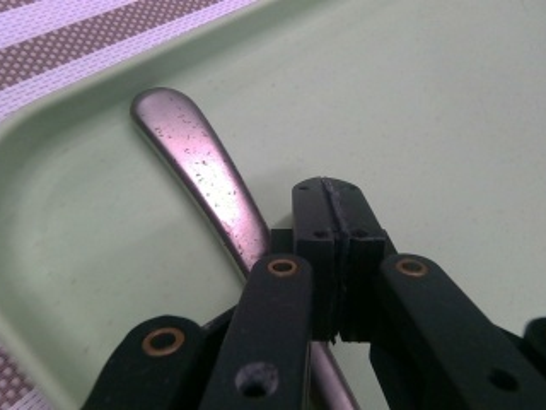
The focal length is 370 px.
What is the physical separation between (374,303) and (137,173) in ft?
0.230

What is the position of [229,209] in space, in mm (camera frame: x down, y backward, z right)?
(1, -103, -12)

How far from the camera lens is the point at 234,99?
120 millimetres

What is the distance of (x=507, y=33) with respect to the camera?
18.1 centimetres

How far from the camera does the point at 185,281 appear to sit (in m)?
0.097

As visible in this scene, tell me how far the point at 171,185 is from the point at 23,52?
0.058 m

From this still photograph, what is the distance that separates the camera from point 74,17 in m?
0.116

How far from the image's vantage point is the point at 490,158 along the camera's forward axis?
148 mm

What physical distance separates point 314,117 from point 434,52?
0.074 meters

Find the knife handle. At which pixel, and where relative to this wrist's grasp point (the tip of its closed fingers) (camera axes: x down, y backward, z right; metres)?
(197, 163), offset (-0.014, 0.007, -0.035)

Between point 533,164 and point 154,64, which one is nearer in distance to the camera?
point 154,64

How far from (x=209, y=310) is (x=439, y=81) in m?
0.131

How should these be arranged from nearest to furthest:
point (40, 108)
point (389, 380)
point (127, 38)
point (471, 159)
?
point (389, 380)
point (40, 108)
point (127, 38)
point (471, 159)

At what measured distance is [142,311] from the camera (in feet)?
0.300

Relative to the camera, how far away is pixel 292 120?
12.4 cm

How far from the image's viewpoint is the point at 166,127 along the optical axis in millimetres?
105

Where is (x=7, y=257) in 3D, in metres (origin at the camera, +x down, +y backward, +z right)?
(0.012, -0.086, -0.060)

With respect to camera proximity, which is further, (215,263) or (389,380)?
(215,263)
